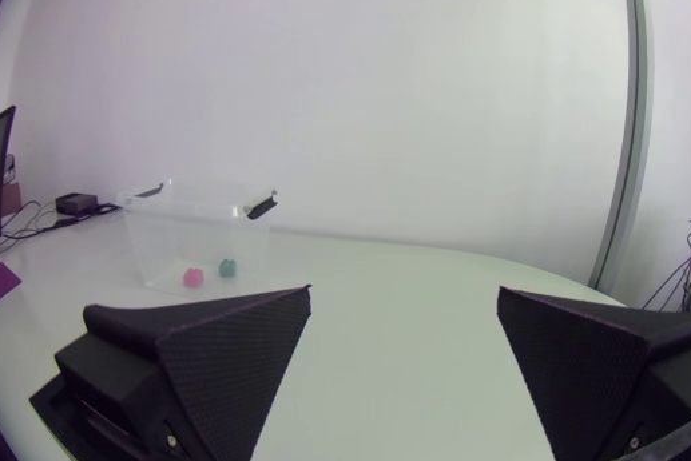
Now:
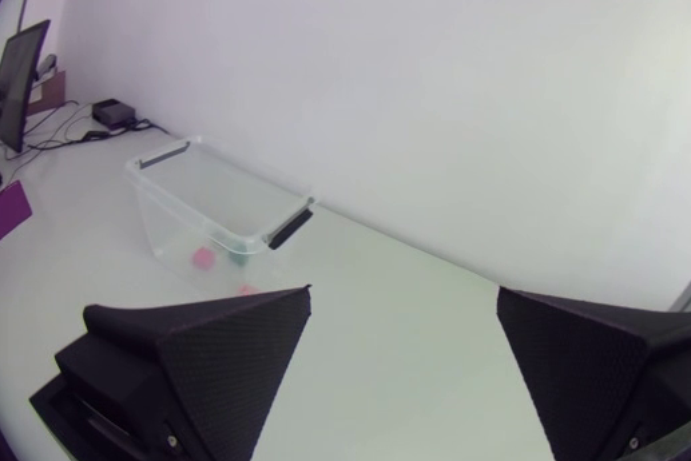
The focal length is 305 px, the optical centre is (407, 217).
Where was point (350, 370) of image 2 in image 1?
[343, 322]
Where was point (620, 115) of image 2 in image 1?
[502, 71]
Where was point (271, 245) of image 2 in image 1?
[250, 215]
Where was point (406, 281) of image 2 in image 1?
[373, 259]
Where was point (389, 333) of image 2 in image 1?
[369, 293]
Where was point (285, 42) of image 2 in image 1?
[221, 100]
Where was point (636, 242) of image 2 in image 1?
[562, 168]
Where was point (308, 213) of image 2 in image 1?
[273, 201]
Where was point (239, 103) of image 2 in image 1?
[193, 163]
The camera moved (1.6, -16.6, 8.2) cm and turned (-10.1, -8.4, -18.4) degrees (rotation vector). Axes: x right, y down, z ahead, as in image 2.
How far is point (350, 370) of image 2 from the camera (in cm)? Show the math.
In image 1: (343, 322)
Lens distortion: too large to triangulate
Depth ≈ 39.3 cm
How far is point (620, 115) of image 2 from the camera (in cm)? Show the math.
In image 1: (502, 71)
Lens distortion: too large to triangulate
Depth ≈ 50.7 cm
